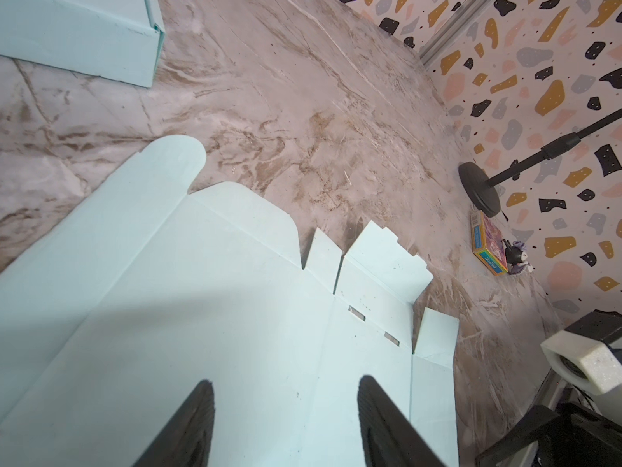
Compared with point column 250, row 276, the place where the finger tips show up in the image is lower.
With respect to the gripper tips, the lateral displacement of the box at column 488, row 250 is 31.9 cm right.
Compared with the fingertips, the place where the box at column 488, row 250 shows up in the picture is higher.
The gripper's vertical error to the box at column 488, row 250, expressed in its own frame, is 10.0 cm down.
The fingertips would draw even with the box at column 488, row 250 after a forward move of 29.4 cm.
